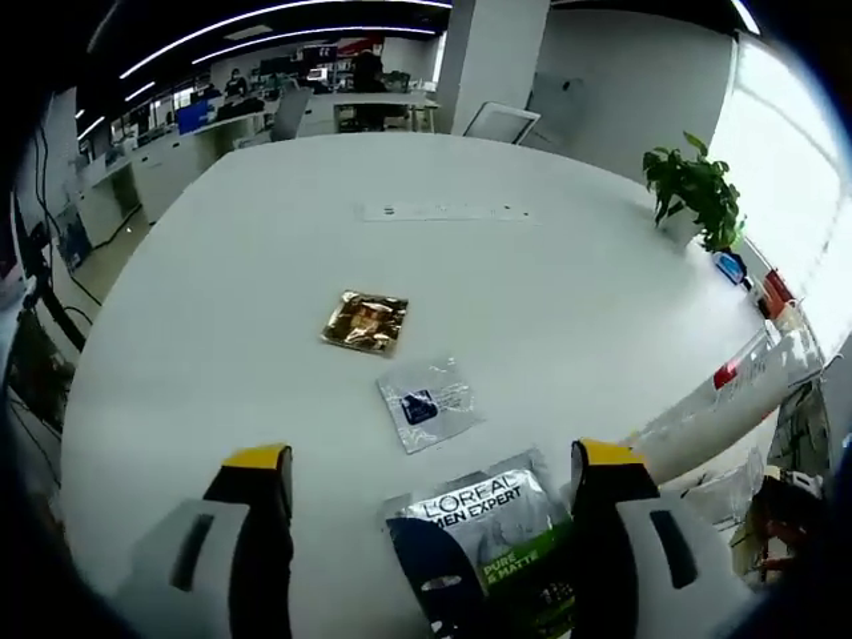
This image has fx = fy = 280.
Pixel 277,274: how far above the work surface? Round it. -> 0 centimeters
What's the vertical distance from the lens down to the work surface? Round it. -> 19 centimeters
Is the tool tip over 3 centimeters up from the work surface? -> Yes
